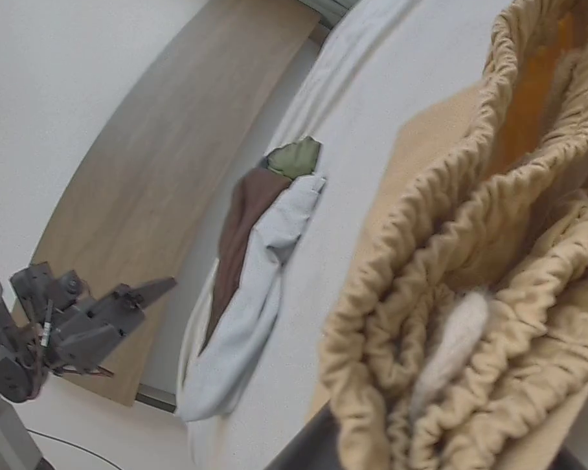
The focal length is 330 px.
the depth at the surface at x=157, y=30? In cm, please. 112.1
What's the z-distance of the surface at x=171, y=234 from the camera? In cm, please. 100.7
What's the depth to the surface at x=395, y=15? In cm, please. 50.0
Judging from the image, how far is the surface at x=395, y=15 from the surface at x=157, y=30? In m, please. 0.987
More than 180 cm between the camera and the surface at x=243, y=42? no
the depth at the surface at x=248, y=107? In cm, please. 112.4
